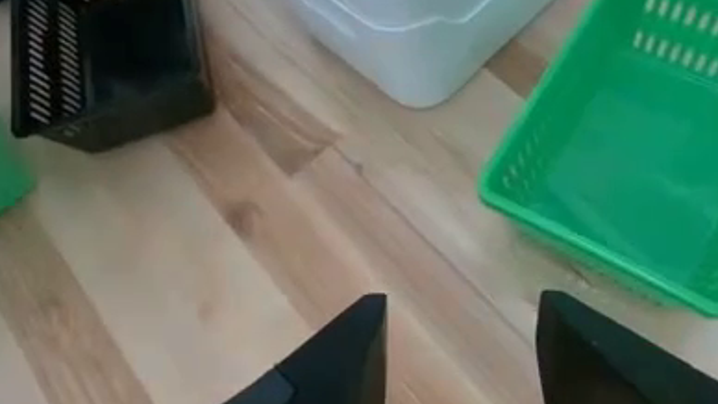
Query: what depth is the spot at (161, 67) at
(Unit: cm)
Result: 42.6
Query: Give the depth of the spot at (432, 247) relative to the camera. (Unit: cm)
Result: 32.6
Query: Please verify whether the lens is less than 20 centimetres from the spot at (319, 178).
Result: nope
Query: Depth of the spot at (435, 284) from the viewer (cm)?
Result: 31.7
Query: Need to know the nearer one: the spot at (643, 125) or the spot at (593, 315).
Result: spot at (593, 315)
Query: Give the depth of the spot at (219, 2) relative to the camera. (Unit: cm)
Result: 44.6
